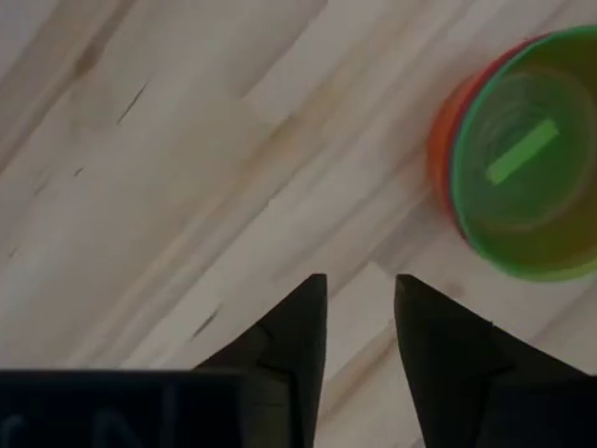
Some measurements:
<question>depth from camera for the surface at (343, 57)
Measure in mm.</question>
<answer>214</answer>
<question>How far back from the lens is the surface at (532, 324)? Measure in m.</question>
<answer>0.276</answer>
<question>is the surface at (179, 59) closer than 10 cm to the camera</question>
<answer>No.</answer>
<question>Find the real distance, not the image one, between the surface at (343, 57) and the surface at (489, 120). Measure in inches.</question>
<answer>3.5</answer>
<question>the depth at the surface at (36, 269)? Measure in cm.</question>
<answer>23.6</answer>
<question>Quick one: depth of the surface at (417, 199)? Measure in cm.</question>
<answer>24.1</answer>
